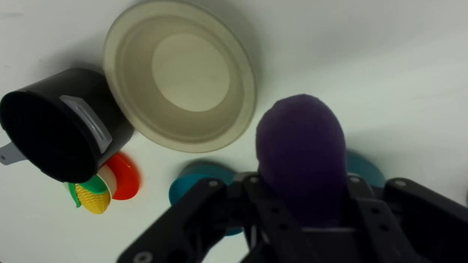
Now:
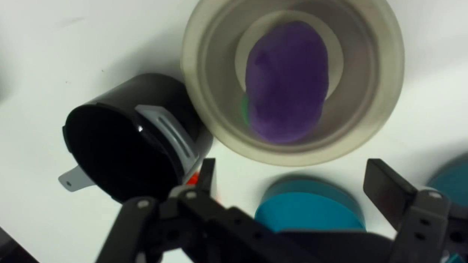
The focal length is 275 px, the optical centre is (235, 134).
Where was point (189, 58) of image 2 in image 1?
[109, 62]
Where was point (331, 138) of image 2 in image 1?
[218, 132]
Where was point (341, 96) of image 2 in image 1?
[228, 101]
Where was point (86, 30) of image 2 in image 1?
[25, 25]
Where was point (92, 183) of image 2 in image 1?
[24, 158]
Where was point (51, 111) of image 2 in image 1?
out of view
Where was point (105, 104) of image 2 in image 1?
[34, 92]
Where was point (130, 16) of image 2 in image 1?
[64, 19]
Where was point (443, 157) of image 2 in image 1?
hidden
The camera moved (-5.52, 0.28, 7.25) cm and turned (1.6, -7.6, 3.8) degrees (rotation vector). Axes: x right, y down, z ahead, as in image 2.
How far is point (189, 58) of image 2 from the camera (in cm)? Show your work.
Same point in image 1: (109, 62)
Lens distortion: small
Without the rotation = (109, 62) rotated by (-1.6, 7.6, -3.8) degrees = (148, 80)
Parallax in x = 148 − 189 = -41 px
Pixels from centre = 148 − 235 = -87 px
Depth = (focal length × move right − pixels from centre × move ahead) / parallax = (275 × (-5.52) − (-87) × 7.25) / (-41) = (-1518 − (-630.75)) / (-41) = -887.25 / (-41) = 21.6 cm
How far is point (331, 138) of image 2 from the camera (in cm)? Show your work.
Same point in image 1: (218, 132)
Lens distortion: small
Without the rotation = (218, 132) rotated by (-1.6, 7.6, -3.8) degrees = (255, 140)
Parallax in x = 255 − 331 = -76 px
Pixels from centre = 255 − 235 = 20 px
Depth = (focal length × move right − pixels from centre × move ahead) / parallax = (275 × (-5.52) − 20 × 7.25) / (-76) = (-1518 − 145) / (-76) = -1663 / (-76) = 21.9 cm
